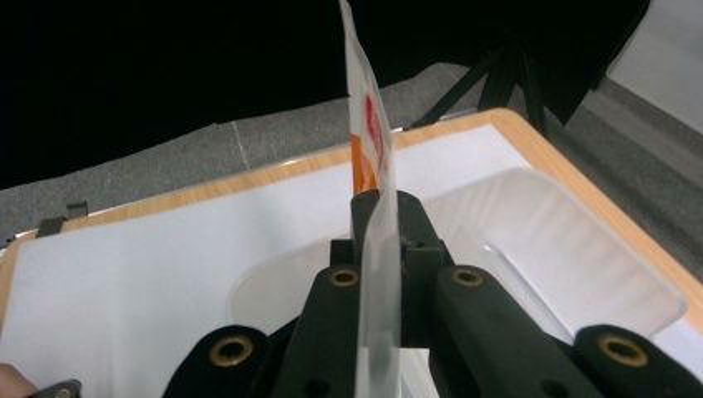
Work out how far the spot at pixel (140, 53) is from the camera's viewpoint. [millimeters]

909 mm

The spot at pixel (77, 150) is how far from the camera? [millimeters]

1027 mm

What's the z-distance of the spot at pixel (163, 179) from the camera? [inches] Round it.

43 in

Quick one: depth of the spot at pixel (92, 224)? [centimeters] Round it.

35 cm

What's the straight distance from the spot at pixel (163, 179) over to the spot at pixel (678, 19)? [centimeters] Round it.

175 cm

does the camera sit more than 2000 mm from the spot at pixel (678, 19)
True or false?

False

